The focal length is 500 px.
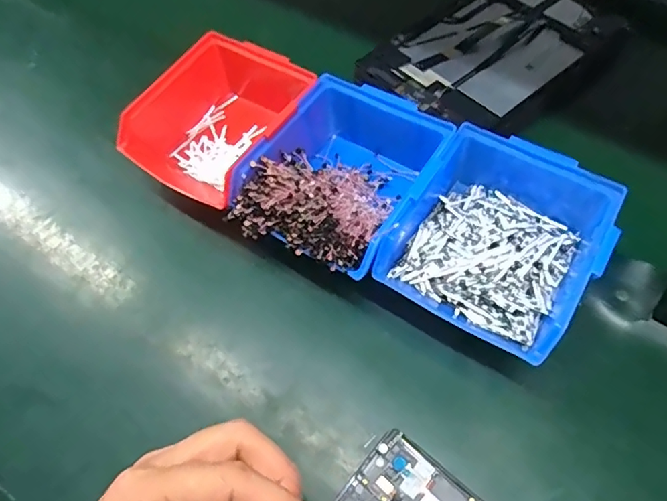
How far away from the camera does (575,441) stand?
1.039 feet

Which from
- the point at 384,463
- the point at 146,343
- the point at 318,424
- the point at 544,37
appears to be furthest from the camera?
the point at 544,37

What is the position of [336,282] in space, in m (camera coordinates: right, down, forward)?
(0.002, 0.025, 0.392)

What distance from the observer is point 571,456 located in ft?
1.022

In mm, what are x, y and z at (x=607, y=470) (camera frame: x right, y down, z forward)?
(170, 137, 309)

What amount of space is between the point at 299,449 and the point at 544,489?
0.500ft

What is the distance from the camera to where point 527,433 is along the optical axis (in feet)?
1.048

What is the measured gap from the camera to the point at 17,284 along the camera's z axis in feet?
1.305

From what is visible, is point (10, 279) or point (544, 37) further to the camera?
point (544, 37)

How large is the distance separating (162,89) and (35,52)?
0.736 feet

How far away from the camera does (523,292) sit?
0.340m

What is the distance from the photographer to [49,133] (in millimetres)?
479

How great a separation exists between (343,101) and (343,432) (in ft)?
0.858

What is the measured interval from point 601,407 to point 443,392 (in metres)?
0.102

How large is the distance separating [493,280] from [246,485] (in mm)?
218

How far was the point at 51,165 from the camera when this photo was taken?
460 mm

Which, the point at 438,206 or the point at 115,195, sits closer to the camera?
the point at 438,206

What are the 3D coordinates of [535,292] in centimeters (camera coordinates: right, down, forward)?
(13.7, 2.8, 33.9)

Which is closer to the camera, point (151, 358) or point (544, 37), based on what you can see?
point (151, 358)

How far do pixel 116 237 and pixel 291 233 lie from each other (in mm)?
168

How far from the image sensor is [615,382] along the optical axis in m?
0.337

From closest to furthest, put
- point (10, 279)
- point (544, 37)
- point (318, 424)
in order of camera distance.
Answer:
point (318, 424) < point (10, 279) < point (544, 37)

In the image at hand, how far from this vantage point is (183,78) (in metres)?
0.429
